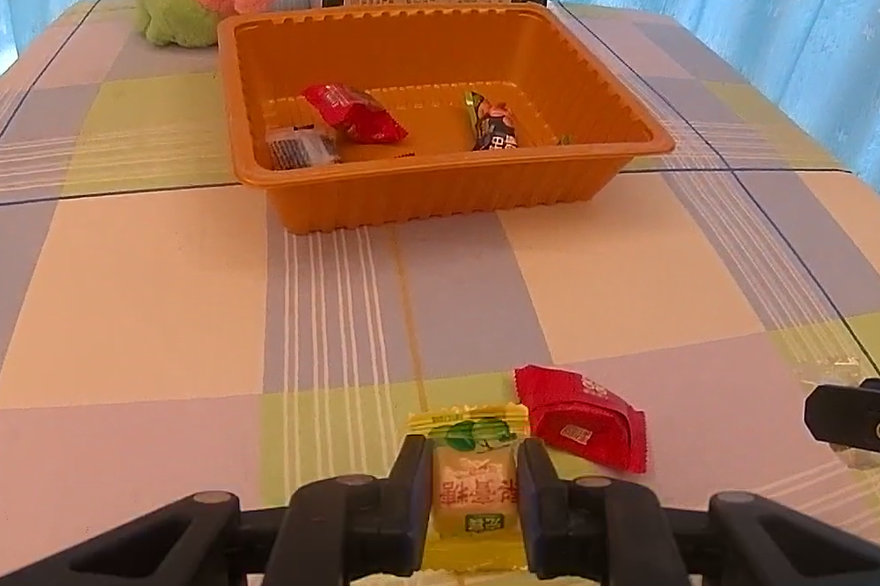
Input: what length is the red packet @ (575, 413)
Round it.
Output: 6 cm
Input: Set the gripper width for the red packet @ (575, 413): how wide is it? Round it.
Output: 3 cm
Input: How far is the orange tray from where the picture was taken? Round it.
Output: 50 cm
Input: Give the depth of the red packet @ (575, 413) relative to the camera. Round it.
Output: 28 cm
